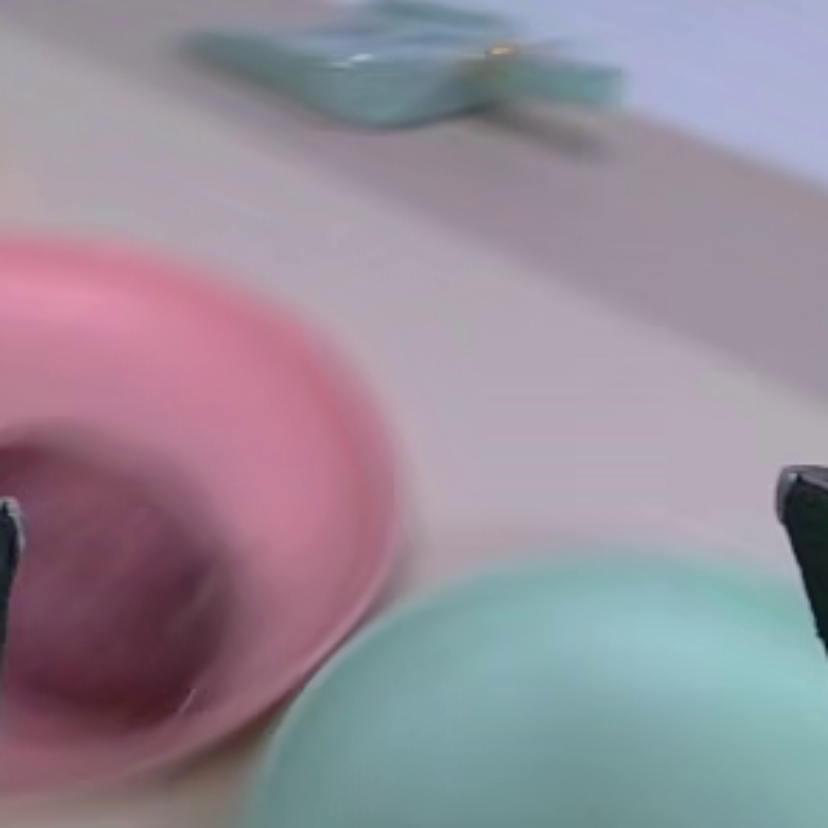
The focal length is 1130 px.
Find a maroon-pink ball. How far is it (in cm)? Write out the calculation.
Location: (117, 611)
Endpoints: (50, 438), (148, 719)
Span in the image = sqrt((148 - 50)^2 + (719 - 438)^2) = 298 px
Physical span ≈ 5.7 cm
Distance from the camera = focal length * physical span / span in the image = 1130 * 5.7 / 298 = 21.6 cm
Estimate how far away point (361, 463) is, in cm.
27.2
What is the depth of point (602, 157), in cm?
50.5
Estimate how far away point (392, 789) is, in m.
0.218
